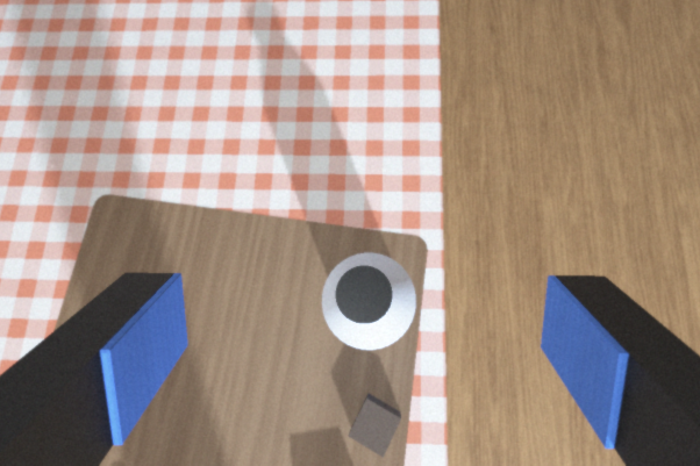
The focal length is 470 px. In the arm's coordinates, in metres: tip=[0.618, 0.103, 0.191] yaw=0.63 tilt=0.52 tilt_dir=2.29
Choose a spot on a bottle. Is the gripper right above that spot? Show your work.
Bottle: at (369, 301)
Going straight down, the gripper lands at: (377, 318)
Offset right in the picture ≈ -0.004 m
Offset up in the picture ≈ 0.008 m
Picture right, in the arm's axes = (cos(yaw), sin(yaw)) = (cos(0.63), sin(0.63)) = (0.808, 0.589)
Picture up, in the arm's axes = (-sin(yaw), cos(yaw)) = (-0.589, 0.808)
Move = offset right × picture right + offset up × picture up = -0.004 × (0.808, 0.589) + 0.008 × (-0.589, 0.808) = (-0.008, 0.004) m
Target = tip + move = (0.618, 0.103) + (-0.008, 0.004) = (0.610, 0.107) m
Length of the move = √((-0.008)² + 0.004²) = 0.009 m
Lined up (within 0.02 m)? 0.009 < 0.02, so yes
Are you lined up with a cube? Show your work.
Cube: at (376, 424)
Going straight down, the gripper lands at: (377, 318)
Offset right in the picture ≈ -0.005 m
Offset up in the picture ≈ -0.079 m
Picture right, in the arm's axes = (cos(yaw), sin(yaw)) = (cos(0.63), sin(0.63)) = (0.808, 0.589)
Picture up, in the arm's axes = (-sin(yaw), cos(yaw)) = (-0.589, 0.808)
Move = offset right × picture right + offset up × picture up = -0.005 × (0.808, 0.589) + (-0.079) × (-0.589, 0.808) = (0.042, -0.067) m
Target = tip + move = (0.618, 0.103) + (0.042, -0.067) = (0.660, 0.036) m
Length of the move = √(0.042² + (-0.067)²) = 0.079 m
Lined up (within 0.02 m)? 0.079 ≥ 0.02, so no
